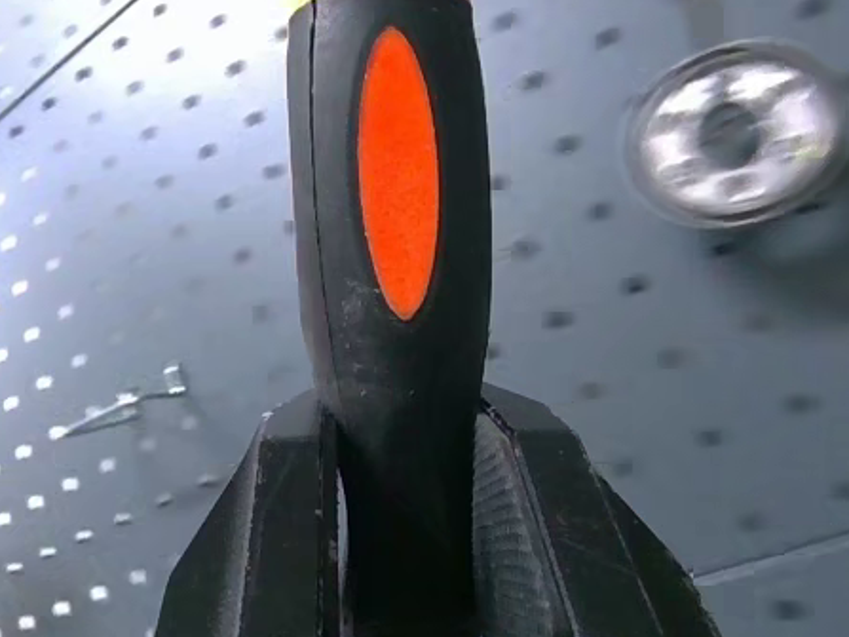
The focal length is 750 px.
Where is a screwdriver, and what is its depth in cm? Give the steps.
Location: (394, 248)
Opposite edges: (314, 365), (482, 356)
Size in the image = √((482 − 314)² + (365 − 356)²) = 168 px
True size ≈ 2.0 cm
Depth = focal length × true size ÷ size in the image = 750 × 2.0 ÷ 168 = 8.9 cm
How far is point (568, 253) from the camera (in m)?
0.241
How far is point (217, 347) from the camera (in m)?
0.303
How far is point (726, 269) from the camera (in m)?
0.219
